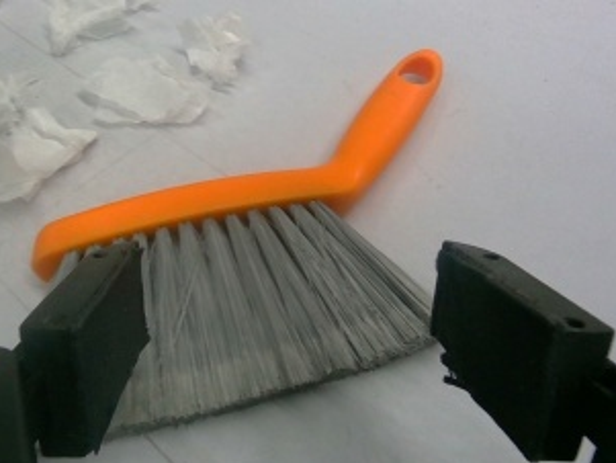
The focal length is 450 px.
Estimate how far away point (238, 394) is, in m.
0.131
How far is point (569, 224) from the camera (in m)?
0.178
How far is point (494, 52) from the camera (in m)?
0.240
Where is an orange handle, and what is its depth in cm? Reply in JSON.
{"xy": [332, 183], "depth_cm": 16.7}
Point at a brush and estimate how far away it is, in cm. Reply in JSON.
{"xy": [283, 308], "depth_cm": 14.2}
